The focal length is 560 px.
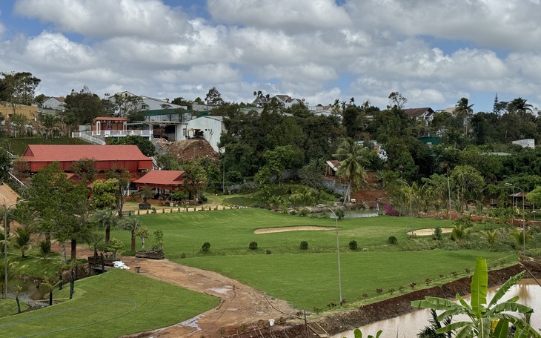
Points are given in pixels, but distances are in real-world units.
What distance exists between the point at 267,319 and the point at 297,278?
7.96 metres

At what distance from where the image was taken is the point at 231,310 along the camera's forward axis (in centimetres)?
2850

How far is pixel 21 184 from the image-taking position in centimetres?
6525

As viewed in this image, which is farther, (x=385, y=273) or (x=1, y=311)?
(x=385, y=273)

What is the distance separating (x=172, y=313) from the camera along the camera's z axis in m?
27.6

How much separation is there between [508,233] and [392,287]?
2110cm

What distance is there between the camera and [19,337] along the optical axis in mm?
24016

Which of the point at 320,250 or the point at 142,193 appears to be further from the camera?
the point at 142,193

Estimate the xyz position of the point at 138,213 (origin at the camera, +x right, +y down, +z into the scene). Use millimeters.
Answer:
(-13071, 4455, 55250)

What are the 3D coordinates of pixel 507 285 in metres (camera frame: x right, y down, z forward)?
(7.21, 3.53, 16.94)

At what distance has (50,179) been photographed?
39469 mm

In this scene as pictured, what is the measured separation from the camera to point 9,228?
148 feet

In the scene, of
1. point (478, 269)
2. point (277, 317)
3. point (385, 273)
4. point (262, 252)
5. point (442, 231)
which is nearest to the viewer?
point (478, 269)

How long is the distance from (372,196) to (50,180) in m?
49.7

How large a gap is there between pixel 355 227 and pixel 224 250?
17634mm

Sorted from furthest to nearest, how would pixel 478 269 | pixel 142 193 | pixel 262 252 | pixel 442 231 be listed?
pixel 142 193
pixel 442 231
pixel 262 252
pixel 478 269

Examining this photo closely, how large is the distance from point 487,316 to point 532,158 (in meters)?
70.8

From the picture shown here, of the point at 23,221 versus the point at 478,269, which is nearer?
the point at 478,269

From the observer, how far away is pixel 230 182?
7956 centimetres

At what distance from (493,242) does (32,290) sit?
1375 inches

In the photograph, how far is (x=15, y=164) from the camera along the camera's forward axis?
228ft

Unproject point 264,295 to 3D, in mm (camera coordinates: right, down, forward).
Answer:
(-351, 7045, 31000)

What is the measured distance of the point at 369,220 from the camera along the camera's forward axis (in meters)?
61.7
